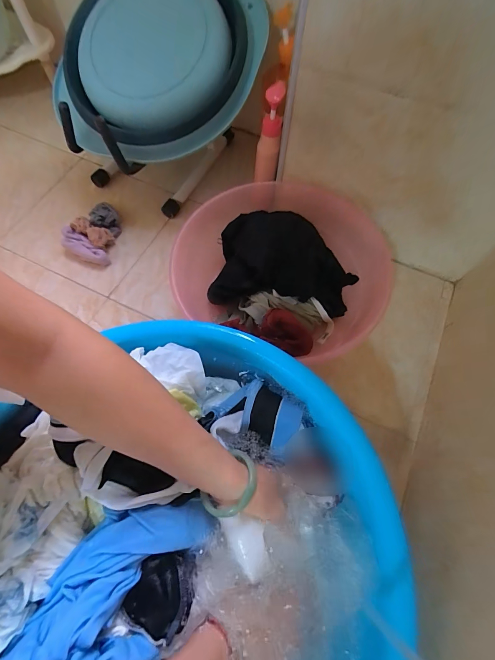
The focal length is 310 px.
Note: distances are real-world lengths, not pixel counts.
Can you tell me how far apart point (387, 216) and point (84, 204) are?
0.66 m

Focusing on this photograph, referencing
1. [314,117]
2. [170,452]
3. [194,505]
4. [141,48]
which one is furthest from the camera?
[141,48]

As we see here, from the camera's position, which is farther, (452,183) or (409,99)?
(452,183)

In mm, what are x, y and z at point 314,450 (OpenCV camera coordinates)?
(82, 147, 373)

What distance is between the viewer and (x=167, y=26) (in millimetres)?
581

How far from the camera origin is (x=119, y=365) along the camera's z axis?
9.87 inches

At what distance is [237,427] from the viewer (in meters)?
0.37

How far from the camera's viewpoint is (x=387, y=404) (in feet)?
1.74

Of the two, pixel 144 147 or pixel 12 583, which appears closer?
pixel 12 583

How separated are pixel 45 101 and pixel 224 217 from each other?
0.71m

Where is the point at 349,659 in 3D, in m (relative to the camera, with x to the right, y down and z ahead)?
(0.098, 0.315, 0.293)

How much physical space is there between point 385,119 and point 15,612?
2.388ft

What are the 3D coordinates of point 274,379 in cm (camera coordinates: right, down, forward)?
(3.5, 6.4, 39.5)

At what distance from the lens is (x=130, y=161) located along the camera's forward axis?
57.1 cm

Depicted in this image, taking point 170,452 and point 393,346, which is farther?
point 393,346

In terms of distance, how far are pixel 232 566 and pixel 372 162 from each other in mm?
599

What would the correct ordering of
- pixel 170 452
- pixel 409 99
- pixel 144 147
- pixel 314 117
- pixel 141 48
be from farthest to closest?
1. pixel 141 48
2. pixel 144 147
3. pixel 314 117
4. pixel 409 99
5. pixel 170 452

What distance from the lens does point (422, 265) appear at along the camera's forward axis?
642mm

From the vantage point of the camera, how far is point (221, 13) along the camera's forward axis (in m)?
0.54

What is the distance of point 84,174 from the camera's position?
73.4cm

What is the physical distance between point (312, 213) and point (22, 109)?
2.882ft

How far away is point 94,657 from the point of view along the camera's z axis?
0.860ft

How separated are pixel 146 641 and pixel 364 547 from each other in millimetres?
229
